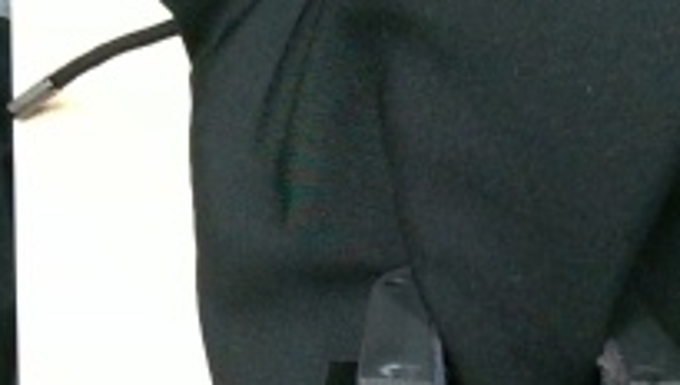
what depth is the cloth at (548, 170) at 7.6 centimetres.
I want the depth gap: how far behind the surface at (253, 184) is the surface at (107, 204)? I'd say 10.4 centimetres.
Identify whichever of the surface at (177, 233) and the surface at (525, 273) lies farther from the camera. It's the surface at (177, 233).
How far does the camera sit from the surface at (635, 131)? Looks like 7.4 centimetres.
